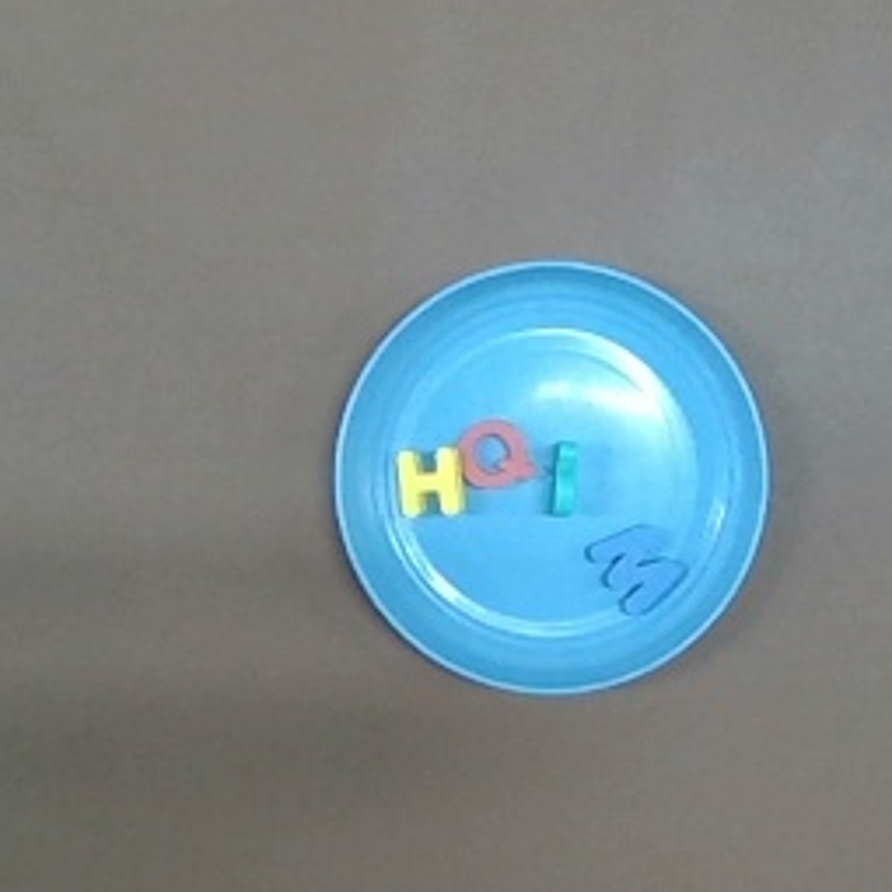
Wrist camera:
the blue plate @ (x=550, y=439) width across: 20 cm
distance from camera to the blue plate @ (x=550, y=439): 64 cm
